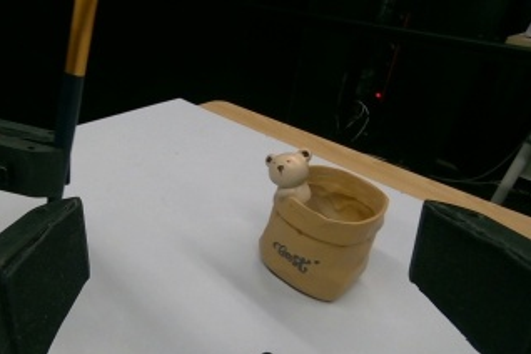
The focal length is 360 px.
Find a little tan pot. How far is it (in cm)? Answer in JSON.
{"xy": [316, 239], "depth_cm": 24.5}
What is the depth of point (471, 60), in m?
1.33
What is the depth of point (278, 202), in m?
0.26
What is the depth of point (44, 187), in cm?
15.8
